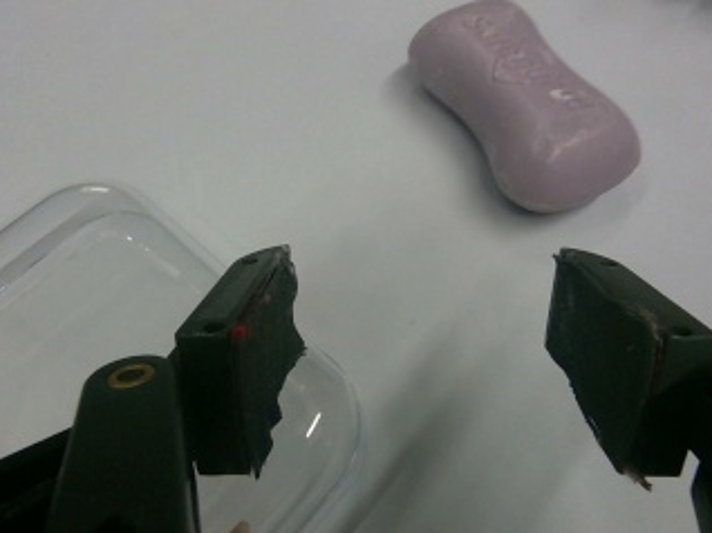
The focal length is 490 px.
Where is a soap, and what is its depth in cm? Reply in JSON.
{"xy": [525, 104], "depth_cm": 15.5}
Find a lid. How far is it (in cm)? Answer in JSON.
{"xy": [72, 337], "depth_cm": 15.9}
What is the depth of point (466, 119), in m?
0.175
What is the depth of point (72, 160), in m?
0.193
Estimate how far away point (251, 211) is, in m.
0.179
